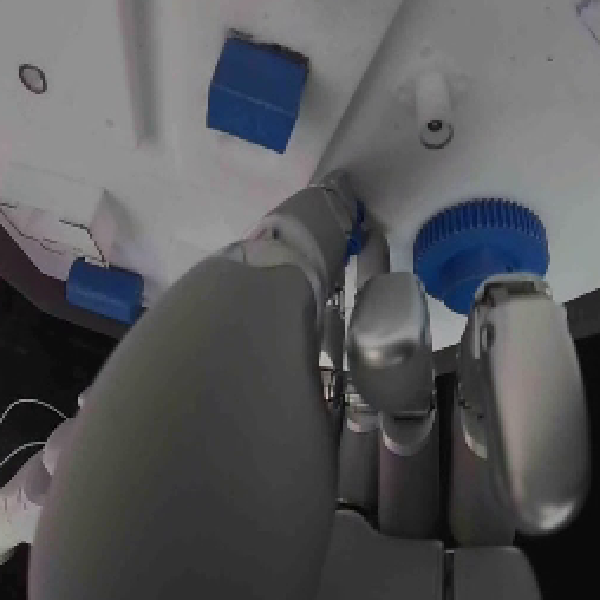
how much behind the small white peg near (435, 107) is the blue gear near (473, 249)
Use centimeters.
about 4.3 cm
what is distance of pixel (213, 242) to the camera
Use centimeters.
about 17.4 cm
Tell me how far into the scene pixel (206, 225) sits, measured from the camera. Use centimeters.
about 16.1 cm
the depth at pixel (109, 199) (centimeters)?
about 15.4 cm
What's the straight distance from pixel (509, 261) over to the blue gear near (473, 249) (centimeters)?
about 1.7 cm
